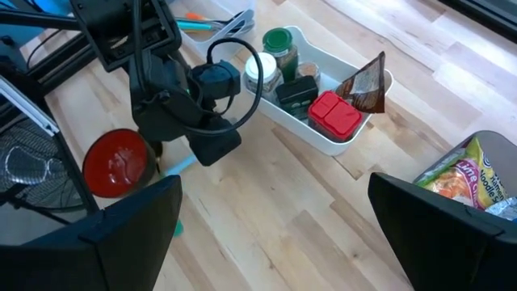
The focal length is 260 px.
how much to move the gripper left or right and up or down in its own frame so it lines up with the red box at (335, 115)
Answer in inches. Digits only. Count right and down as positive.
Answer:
[3.7, 1.3]
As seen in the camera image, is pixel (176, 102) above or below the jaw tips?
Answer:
above
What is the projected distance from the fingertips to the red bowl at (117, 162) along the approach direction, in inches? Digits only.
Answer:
12.0
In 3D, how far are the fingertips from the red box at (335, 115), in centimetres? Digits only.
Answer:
26.8
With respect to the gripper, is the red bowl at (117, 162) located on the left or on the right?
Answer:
left
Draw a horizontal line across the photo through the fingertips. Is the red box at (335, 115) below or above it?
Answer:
above
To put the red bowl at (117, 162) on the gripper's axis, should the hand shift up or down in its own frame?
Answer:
down
